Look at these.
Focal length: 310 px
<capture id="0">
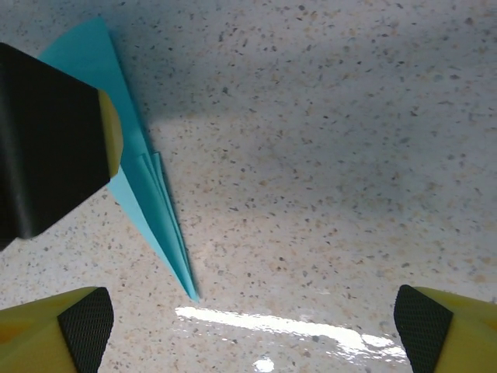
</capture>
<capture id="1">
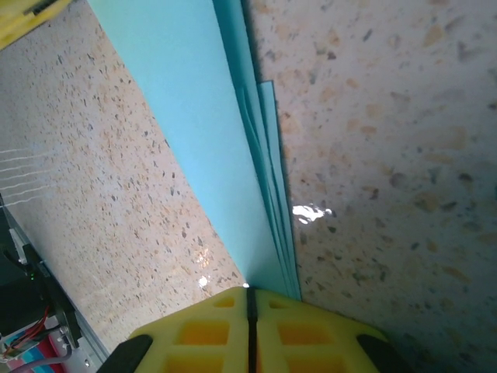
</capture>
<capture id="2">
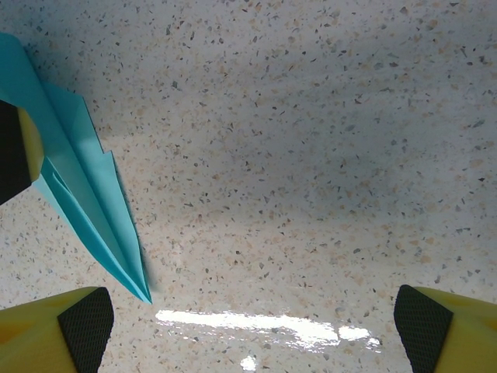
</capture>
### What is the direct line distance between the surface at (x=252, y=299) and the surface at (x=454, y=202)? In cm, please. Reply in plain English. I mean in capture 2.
Estimated: 10.8 cm.

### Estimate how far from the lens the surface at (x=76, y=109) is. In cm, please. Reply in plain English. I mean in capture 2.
I'd estimate 19.1 cm.

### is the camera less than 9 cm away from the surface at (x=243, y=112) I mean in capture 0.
no

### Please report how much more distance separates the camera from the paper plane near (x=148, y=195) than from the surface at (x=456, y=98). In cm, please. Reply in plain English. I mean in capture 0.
By about 5.4 cm.

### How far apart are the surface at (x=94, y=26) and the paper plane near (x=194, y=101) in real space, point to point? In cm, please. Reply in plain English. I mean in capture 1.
Somewhere around 6.9 cm.

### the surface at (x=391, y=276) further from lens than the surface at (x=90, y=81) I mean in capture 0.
no

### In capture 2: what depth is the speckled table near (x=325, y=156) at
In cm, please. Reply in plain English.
I'd say 14.9 cm.

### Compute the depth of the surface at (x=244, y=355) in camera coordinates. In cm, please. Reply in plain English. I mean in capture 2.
16.3 cm from the camera.

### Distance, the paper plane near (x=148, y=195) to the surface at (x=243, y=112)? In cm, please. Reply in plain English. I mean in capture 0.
Around 7.8 cm.

